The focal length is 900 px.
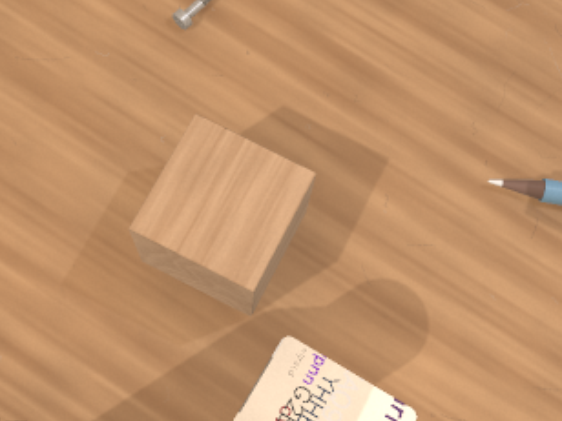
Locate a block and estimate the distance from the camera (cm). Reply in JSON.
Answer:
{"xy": [221, 214], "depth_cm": 28.3}

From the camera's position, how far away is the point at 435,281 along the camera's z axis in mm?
325

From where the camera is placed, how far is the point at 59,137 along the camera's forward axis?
1.096 ft

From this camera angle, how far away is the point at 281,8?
1.163ft

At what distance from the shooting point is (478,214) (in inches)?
13.14

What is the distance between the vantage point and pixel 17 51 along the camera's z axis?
34.3cm

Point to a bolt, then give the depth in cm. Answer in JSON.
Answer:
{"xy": [190, 11], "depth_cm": 34.6}

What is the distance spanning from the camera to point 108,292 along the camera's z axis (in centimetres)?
31.8

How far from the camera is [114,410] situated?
0.306 m
